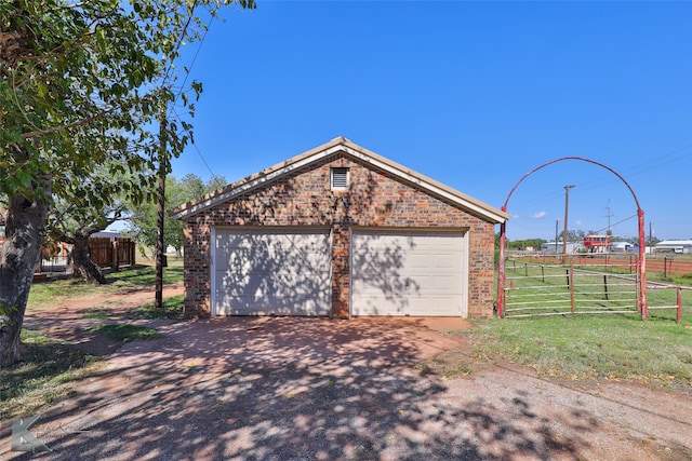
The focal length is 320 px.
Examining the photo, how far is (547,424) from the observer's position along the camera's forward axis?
3.44 metres

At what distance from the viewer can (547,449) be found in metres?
3.03

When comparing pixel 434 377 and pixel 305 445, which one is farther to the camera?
pixel 434 377

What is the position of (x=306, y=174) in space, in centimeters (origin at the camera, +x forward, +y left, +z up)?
(809, 100, 143)

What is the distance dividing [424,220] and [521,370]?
4.12 metres

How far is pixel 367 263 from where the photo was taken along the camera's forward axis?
8.33 meters

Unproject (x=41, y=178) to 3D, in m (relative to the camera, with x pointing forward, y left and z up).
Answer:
(3.86, 3.69, 0.63)

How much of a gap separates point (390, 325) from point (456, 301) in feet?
6.63

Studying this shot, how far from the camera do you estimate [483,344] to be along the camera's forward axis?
608 centimetres

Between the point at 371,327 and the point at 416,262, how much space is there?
6.93 feet

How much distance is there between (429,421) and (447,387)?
96 cm

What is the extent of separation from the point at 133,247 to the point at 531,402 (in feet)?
81.3

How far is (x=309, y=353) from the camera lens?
5.68 metres

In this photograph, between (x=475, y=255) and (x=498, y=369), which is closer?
(x=498, y=369)

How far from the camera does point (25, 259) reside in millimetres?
4719

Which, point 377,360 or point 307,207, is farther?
point 307,207

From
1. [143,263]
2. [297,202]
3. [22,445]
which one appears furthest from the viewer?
[143,263]

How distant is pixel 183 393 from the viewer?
4.10m

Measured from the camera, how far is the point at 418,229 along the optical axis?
827 centimetres

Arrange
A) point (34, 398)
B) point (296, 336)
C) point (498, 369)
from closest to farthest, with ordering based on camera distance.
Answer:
point (34, 398), point (498, 369), point (296, 336)

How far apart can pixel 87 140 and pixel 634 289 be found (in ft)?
61.0

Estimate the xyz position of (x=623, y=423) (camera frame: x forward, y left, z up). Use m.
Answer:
(3.47, -3.02, -2.11)

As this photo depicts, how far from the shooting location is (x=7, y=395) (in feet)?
12.7
